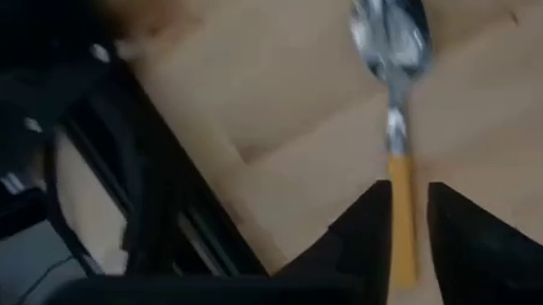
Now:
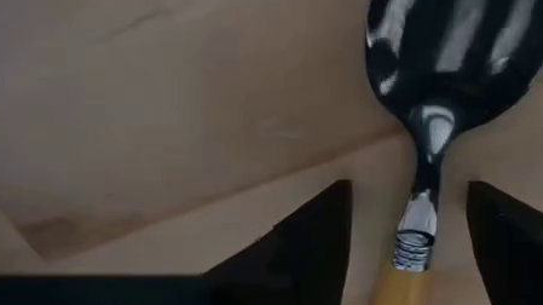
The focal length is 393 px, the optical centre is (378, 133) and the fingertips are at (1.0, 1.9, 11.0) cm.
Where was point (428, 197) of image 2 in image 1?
[397, 117]
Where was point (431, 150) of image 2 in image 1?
[396, 94]
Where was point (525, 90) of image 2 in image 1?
[425, 62]
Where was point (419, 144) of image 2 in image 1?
[389, 90]
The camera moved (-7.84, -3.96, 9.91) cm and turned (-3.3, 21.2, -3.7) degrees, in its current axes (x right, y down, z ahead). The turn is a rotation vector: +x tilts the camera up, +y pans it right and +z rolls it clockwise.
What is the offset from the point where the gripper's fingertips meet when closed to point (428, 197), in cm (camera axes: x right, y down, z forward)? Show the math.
Match in image 1: (397, 117)
Lens distortion: small
Without the rotation = (397, 117) rotated by (3.3, -21.2, 3.7) degrees = (249, 89)
Shift in x = 249 - 428 = -179 px
Pixels from centre = 249 - 378 = -129 px
Depth = (focal length * move right - pixels from centre * move ahead) / shift = (393 * (-7.84) - (-129) * 9.91) / (-179) = (-3081.12 - (-1278.39)) / (-179) = -1802.73 / (-179) = 10.1 cm
Right of the camera = (x - centre x) * depth / focal length = (428 - 378) * 10.1 / 393 = 1.3 cm
Down from the camera = (y - centre y) * depth / focal length = (197 - 133) * 10.1 / 393 = 1.6 cm
Offset = (right, down, depth) - fingertips = (1.3, 1.6, 10.1) - (1.0, 1.9, 11.0) = (0.3, -0.3, -0.9) cm
Would the fingertips close on that exact spot? yes
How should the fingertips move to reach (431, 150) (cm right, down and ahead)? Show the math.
Match in image 1: (396, 94)
Lens distortion: small
Without the rotation = (396, 94) rotated by (3.3, -21.2, 3.7) degrees = (249, 64)
Shift in x = 249 - 431 = -182 px
Pixels from centre = 249 - 378 = -129 px
Depth = (focal length * move right - pixels from centre * move ahead) / shift = (393 * (-7.84) - (-129) * 9.91) / (-182) = (-3081.12 - (-1278.39)) / (-182) = -1802.73 / (-182) = 9.9 cm
Right of the camera = (x - centre x) * depth / focal length = (431 - 378) * 9.9 / 393 = 1.3 cm
Down from the camera = (y - centre y) * depth / focal length = (150 - 133) * 9.9 / 393 = 0.4 cm
Offset = (right, down, depth) - fingertips = (1.3, 0.4, 9.9) - (1.0, 1.9, 11.0) = (0.3, -1.5, -1.1) cm
Would the fingertips close on that exact spot? maybe
